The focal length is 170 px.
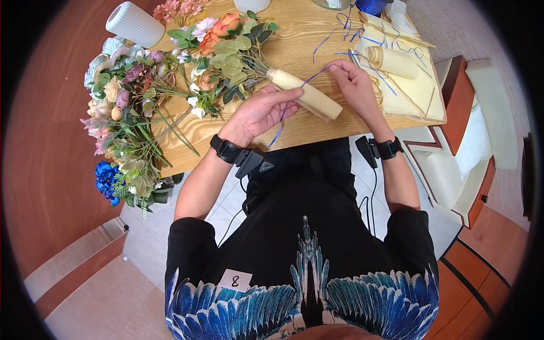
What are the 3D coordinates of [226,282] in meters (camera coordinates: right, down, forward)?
(-0.054, 0.135, 0.189)

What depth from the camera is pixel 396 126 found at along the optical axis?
1.099ft

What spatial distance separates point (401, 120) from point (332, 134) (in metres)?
0.20

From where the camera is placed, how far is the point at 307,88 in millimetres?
269

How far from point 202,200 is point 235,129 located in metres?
0.15

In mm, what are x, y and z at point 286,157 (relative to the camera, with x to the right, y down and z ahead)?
(52, -58, 521)

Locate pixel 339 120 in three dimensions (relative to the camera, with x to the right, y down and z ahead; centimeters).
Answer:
(15.7, -12.5, 35.2)

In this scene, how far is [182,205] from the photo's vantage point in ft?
1.02

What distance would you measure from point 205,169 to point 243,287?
21.1cm

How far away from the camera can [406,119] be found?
1.065 feet

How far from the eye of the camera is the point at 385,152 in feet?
0.89

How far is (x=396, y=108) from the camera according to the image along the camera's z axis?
0.32 m

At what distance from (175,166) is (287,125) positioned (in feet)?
0.96

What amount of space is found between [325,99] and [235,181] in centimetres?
90.4

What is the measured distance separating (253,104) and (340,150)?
33.2cm

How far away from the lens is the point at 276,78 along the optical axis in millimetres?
274

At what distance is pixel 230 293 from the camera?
177 mm

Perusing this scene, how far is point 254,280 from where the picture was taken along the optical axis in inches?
7.39
